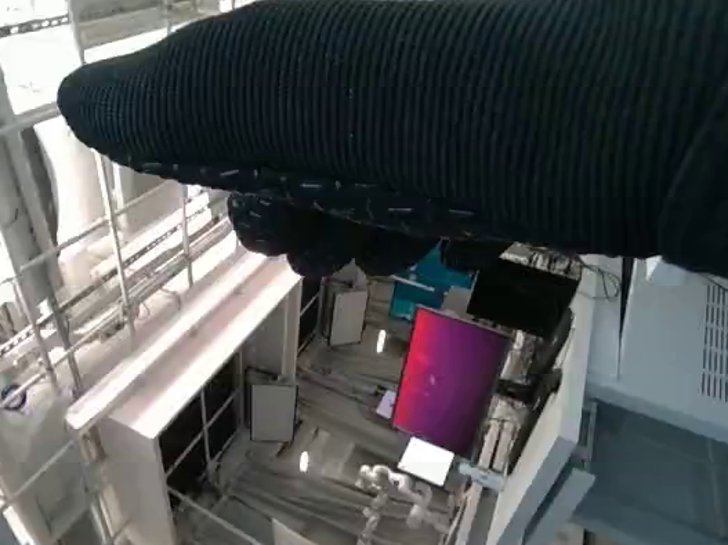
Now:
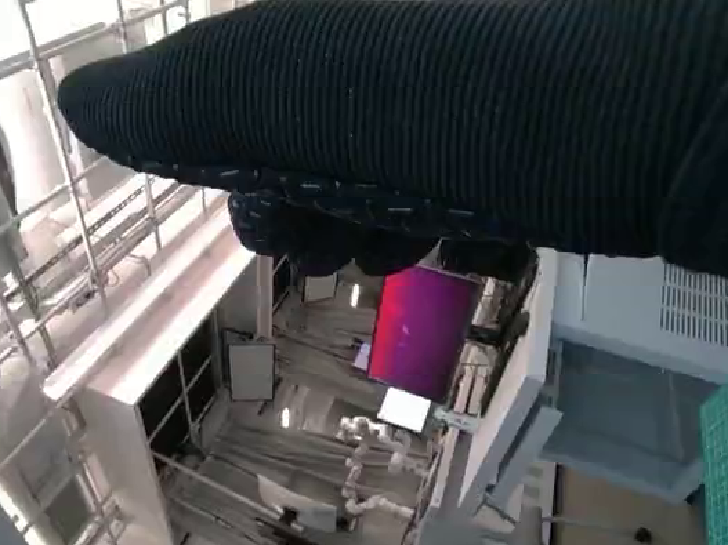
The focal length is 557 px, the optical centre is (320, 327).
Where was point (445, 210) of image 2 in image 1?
on the gripper
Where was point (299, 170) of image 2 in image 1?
on the gripper
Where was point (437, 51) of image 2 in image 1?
on the gripper
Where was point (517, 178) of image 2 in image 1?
on the gripper
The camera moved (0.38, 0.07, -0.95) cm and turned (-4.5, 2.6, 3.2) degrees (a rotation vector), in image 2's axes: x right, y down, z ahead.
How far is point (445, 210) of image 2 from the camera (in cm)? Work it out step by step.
Same point in image 1: it moves with the camera, so can't triangulate
Estimated depth ≈ 6.8 cm
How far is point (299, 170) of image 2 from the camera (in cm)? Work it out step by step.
Same point in image 1: it moves with the camera, so can't triangulate
Estimated depth ≈ 7.2 cm
